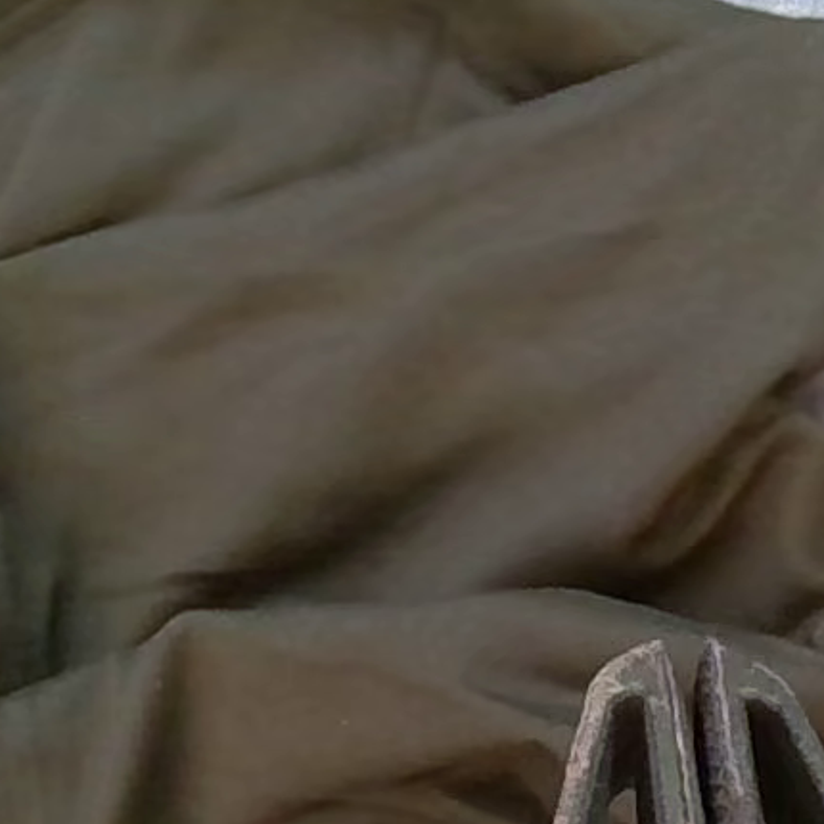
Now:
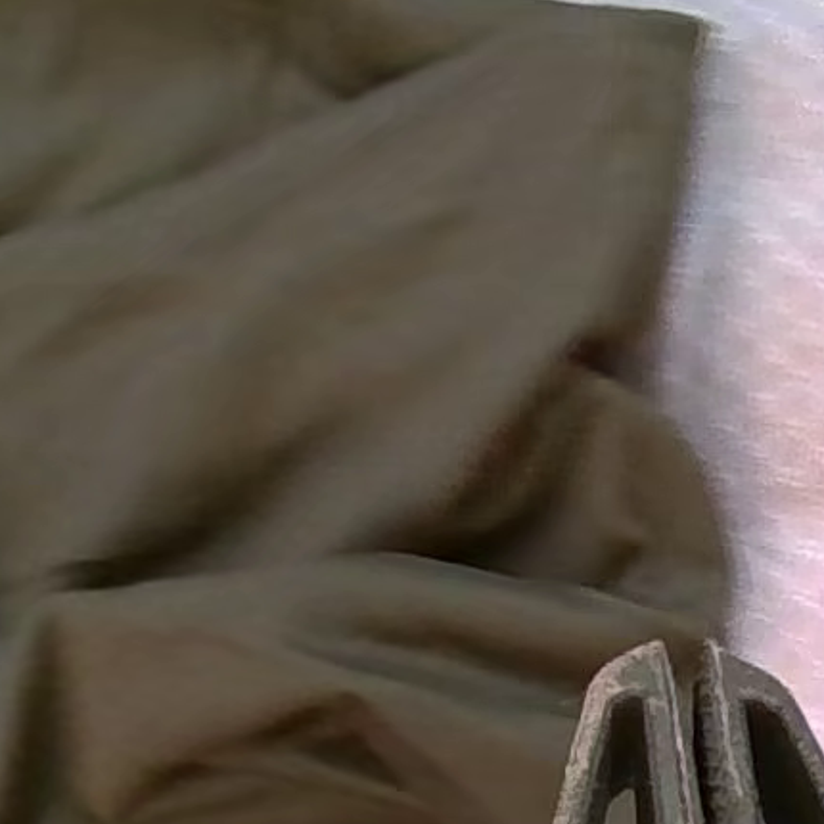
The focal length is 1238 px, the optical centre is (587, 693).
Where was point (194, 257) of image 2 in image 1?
[346, 257]
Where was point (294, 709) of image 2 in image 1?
[458, 752]
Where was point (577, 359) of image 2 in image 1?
[774, 390]
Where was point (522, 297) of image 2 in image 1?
[722, 324]
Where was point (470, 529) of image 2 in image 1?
[645, 567]
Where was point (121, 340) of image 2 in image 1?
[258, 340]
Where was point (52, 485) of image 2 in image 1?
[171, 490]
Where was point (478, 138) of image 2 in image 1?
[674, 151]
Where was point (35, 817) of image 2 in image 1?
out of view
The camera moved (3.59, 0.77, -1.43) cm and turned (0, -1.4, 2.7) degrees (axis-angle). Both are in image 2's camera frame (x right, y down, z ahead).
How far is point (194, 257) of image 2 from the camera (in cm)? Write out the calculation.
Same point in image 1: (346, 257)
Lens distortion: small
With the camera's turn undone = (346, 257) rotated by (0, 1.4, -2.7) degrees = (357, 270)
Disparity in x = 357 - 194 = 163 px
Pixels from centre = 357 - 587 = -230 px
Depth = (focal length × move right - pixels from centre × move ahead) / disparity = (1238 × 3.59 - (-230) × (-1.43)) / 163 = (4444.42 - 328.9) / 163 = 4115.52 / 163 = 25.2 cm
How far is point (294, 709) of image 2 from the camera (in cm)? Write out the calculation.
Same point in image 1: (458, 752)
Lens distortion: small
With the camera's turn undone = (458, 752) rotated by (0, 1.4, -2.7) degrees = (491, 757)
Disparity in x = 491 - 294 = 197 px
Pixels from centre = 491 - 587 = -96 px
Depth = (focal length × move right - pixels from centre × move ahead) / disparity = (1238 × 3.59 - (-96) × (-1.43)) / 197 = (4444.42 - 137.28) / 197 = 4307.14 / 197 = 21.9 cm
